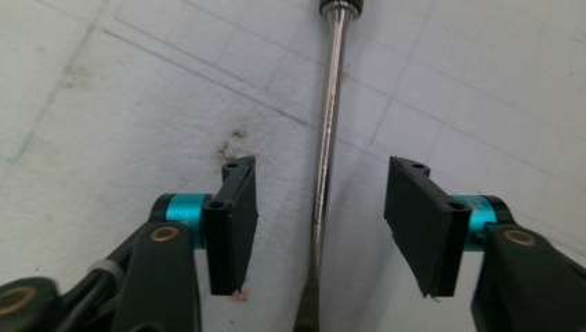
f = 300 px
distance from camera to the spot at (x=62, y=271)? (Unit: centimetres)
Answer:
11.4 centimetres
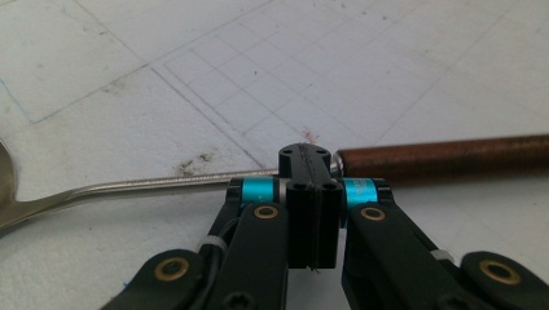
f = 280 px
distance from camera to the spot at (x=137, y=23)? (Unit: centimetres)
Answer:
18.4 centimetres
